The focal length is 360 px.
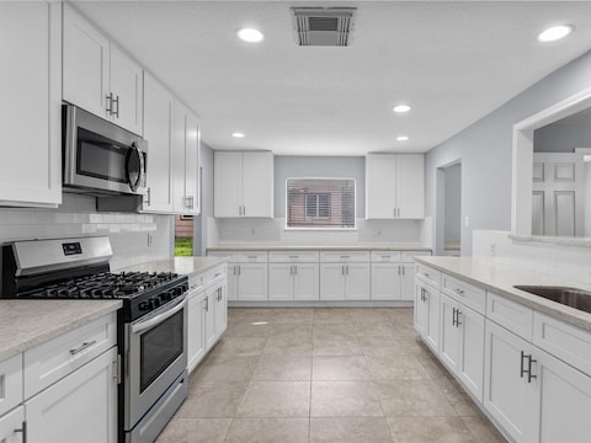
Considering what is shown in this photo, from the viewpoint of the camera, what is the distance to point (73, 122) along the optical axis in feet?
6.11

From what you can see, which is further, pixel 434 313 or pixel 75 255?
pixel 434 313

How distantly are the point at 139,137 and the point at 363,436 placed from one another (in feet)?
7.85

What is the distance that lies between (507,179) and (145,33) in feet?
9.67

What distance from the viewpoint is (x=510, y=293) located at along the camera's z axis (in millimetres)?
1853

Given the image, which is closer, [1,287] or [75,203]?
[1,287]

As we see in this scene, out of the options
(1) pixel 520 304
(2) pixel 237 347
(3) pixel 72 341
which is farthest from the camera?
(2) pixel 237 347

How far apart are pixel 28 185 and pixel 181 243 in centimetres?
398

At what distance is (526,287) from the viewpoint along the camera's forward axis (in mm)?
2134

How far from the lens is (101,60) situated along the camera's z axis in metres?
2.15

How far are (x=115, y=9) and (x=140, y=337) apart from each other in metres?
1.71

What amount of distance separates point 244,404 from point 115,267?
1.42m

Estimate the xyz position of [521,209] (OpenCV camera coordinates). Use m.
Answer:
(1.87, -0.10, 2.82)

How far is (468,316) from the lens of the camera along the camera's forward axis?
240cm

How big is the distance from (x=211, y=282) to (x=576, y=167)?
3.57 metres

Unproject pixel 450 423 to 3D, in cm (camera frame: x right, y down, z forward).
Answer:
(99, 129, 221)

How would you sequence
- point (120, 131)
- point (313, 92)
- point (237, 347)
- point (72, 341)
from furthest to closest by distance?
point (237, 347)
point (313, 92)
point (120, 131)
point (72, 341)

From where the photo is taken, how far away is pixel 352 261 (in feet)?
17.2

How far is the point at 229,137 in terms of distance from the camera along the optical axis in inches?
188

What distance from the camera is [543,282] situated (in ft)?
7.38

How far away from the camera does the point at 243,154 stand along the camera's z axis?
18.6 ft

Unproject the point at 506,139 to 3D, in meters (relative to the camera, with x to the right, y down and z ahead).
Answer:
(1.89, -0.73, 3.06)
